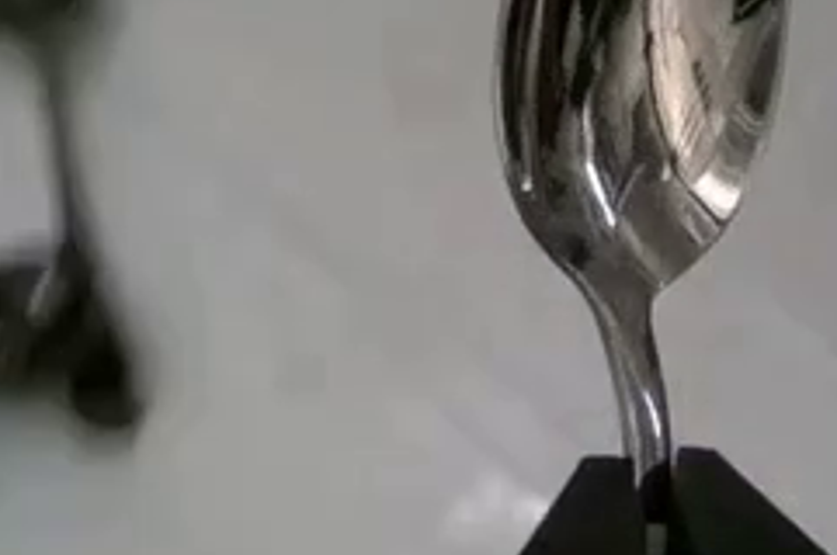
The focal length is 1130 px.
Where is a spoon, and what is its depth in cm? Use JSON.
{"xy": [644, 12], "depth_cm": 11.3}
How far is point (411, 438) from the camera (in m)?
0.272
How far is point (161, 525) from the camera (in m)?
0.266
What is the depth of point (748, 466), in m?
0.265
